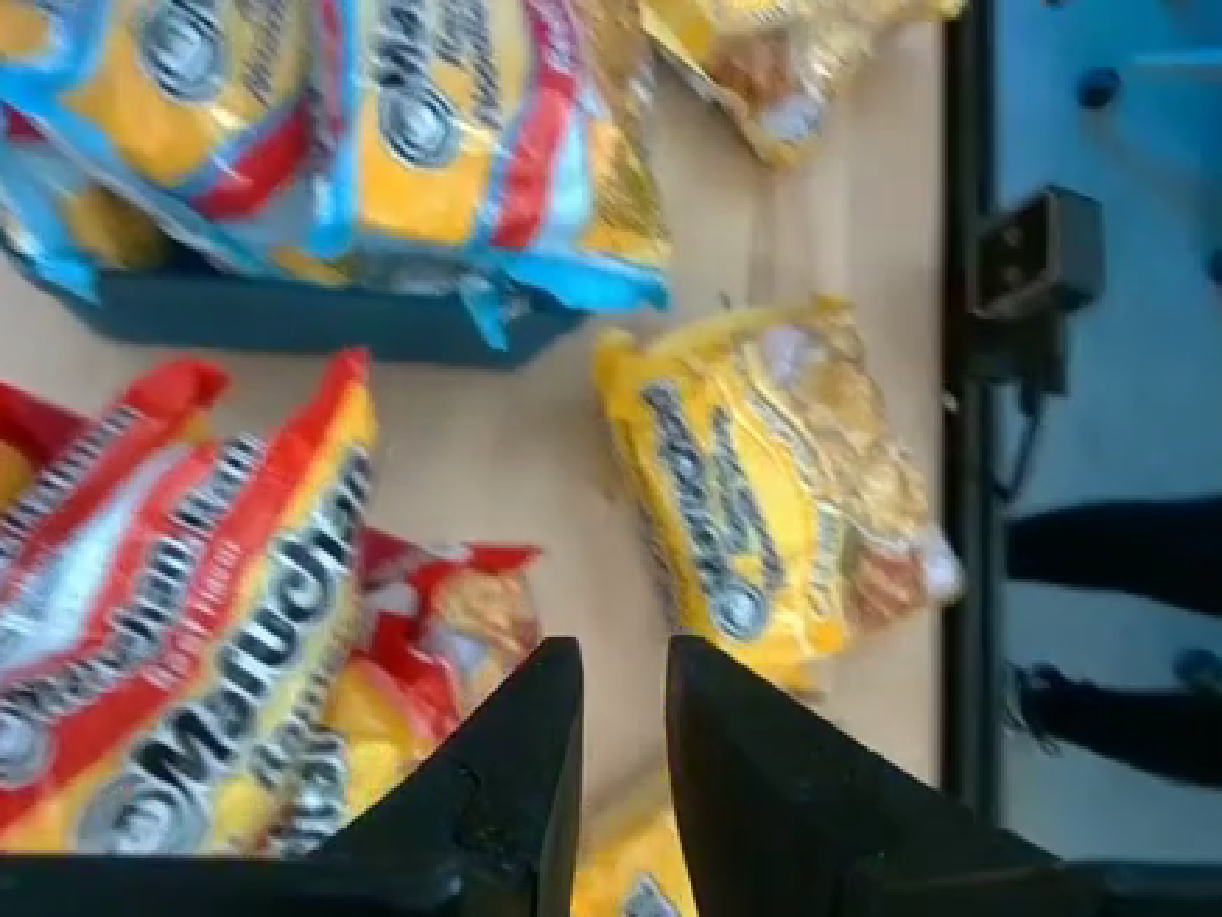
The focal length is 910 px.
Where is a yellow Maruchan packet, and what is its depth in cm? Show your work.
Location: (801, 554)
Edges: (723, 318), (835, 652)
Size in the image = √((835 - 723)² + (652 - 318)²) = 352 px
True size ≈ 12.8 cm
Distance = focal length · true size / size in the image = 910 · 12.8 / 352 = 33.1 cm
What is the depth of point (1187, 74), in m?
1.657
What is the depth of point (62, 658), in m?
0.166
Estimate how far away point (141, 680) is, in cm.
16.5
